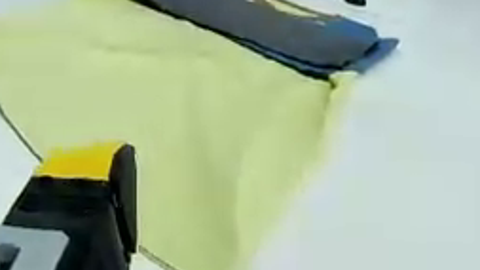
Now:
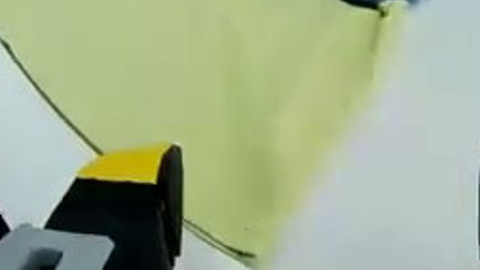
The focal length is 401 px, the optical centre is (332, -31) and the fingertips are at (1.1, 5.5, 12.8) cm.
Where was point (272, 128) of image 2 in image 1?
[231, 185]
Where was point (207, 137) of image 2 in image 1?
[172, 189]
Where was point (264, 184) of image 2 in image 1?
[226, 231]
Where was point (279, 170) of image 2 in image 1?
[239, 220]
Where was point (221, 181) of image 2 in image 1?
[186, 226]
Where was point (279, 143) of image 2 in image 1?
[238, 198]
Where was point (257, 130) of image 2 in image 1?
[216, 185]
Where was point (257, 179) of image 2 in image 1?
[219, 227]
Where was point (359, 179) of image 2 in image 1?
[307, 231]
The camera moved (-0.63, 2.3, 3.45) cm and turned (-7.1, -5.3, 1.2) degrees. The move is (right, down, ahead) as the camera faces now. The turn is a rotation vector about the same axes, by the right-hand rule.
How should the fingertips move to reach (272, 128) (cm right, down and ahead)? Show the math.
Match in image 1: (231, 185)
Lens distortion: too large to triangulate
Depth ≈ 19.3 cm
Right of the camera ≈ -3.1 cm
Down from the camera ≈ 8.1 cm
Offset = (right, down, depth) − fingertips = (-3.1, 8.1, 19.3) − (1.1, 5.5, 12.8) = (-4.2, 2.6, 6.5) cm
Between the fingers? no
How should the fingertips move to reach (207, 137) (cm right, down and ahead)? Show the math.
Match in image 1: (172, 189)
Lens distortion: too large to triangulate
Depth ≈ 17.8 cm
Right of the camera ≈ -6.1 cm
Down from the camera ≈ 8.3 cm
Offset = (right, down, depth) − fingertips = (-6.1, 8.3, 17.8) − (1.1, 5.5, 12.8) = (-7.2, 2.8, 5.0) cm
Between the fingers? no
